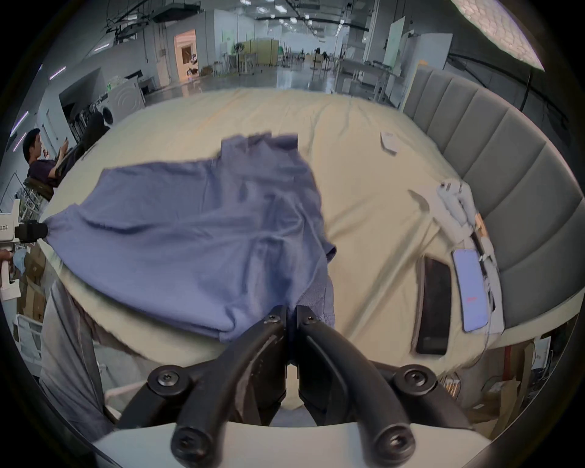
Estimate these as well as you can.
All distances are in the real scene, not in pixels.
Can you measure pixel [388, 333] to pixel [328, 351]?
17.2 centimeters.
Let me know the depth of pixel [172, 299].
15.4 centimeters.
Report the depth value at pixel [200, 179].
27.8 centimeters.
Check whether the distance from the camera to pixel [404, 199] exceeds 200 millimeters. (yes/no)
Yes.
